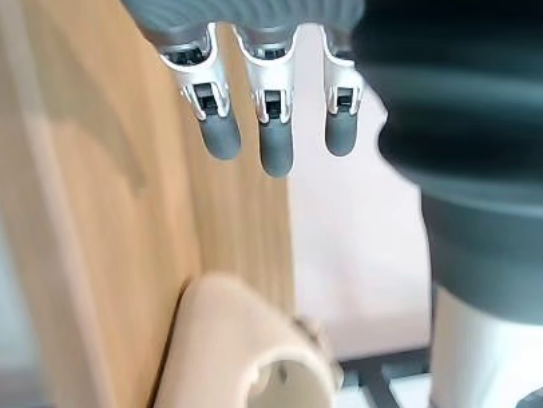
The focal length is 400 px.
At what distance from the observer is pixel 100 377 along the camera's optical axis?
0.125 meters

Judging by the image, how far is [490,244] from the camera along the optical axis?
6.0cm

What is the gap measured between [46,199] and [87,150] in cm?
2.3

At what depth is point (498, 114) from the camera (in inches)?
2.06

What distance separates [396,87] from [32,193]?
0.311 ft

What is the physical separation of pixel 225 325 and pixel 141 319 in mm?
40

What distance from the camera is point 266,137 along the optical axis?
6.73 inches

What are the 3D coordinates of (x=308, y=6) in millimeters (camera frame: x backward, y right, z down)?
(-75, 7, -36)

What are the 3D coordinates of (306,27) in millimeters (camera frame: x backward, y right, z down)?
(-326, 30, -140)

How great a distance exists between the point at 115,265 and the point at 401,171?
0.354ft

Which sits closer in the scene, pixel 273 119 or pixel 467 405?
pixel 467 405

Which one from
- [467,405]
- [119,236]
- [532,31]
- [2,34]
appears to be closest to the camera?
[532,31]

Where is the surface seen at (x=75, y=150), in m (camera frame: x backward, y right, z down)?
(-0.118, -0.055, -0.015)

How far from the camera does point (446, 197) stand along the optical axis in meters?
0.060

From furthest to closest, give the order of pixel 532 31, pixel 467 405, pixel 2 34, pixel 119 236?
pixel 119 236 > pixel 2 34 > pixel 467 405 > pixel 532 31

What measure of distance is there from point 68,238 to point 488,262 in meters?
0.104

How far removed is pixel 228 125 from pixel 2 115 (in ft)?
0.215

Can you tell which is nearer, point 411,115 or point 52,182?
point 411,115

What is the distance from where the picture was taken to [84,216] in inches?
4.78

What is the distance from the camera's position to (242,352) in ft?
0.535

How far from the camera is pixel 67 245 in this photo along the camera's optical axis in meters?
0.113

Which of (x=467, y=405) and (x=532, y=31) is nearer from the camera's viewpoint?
(x=532, y=31)

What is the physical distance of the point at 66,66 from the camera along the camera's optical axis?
121 mm
